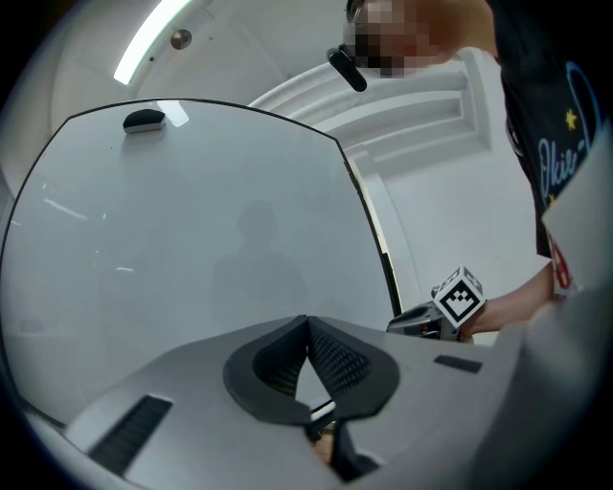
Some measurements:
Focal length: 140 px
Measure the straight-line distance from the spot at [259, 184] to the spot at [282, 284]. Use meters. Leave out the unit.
0.232
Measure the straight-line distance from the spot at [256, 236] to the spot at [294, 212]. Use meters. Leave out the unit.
0.112
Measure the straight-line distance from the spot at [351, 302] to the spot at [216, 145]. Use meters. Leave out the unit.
0.519
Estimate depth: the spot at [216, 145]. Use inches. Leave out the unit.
11.2
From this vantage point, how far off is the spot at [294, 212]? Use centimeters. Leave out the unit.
33.7
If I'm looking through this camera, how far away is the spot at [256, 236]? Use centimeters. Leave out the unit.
27.4
